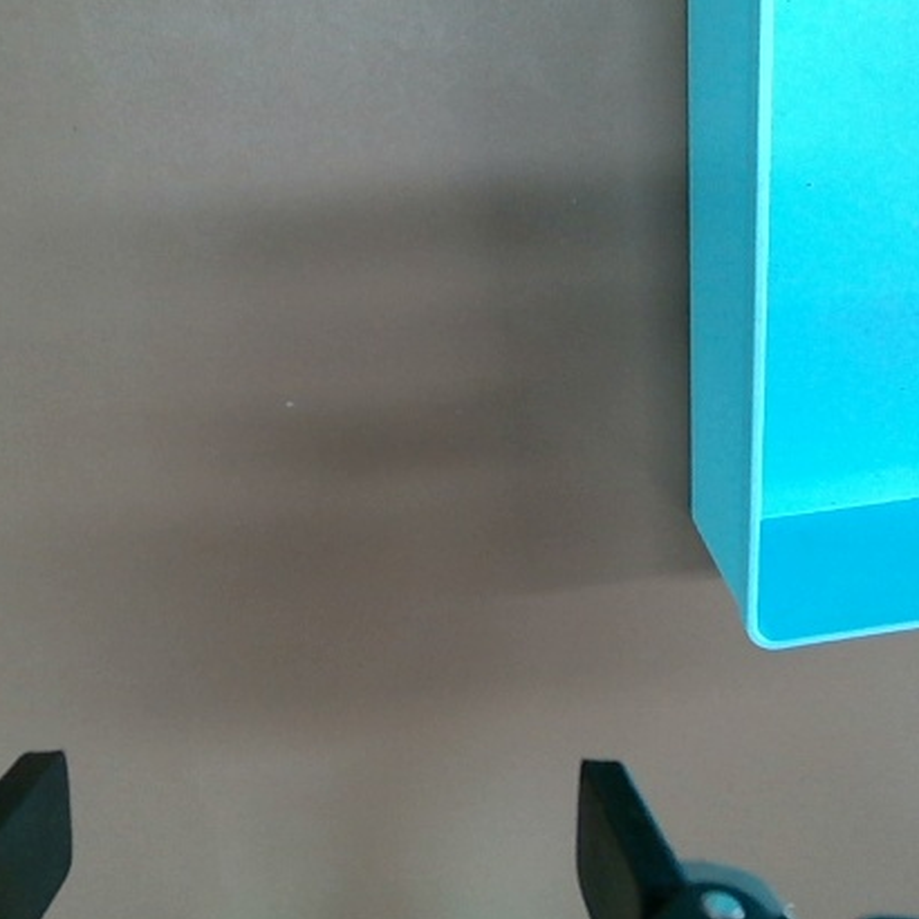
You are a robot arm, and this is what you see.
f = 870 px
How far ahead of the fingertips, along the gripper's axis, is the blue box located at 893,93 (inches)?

The blue box located at 893,93: 9.8 in.

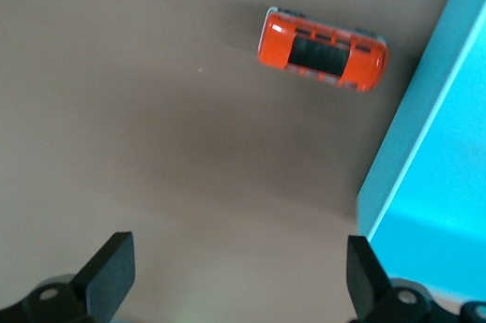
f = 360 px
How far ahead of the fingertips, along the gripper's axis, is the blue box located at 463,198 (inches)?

The blue box located at 463,198: 9.5 in.

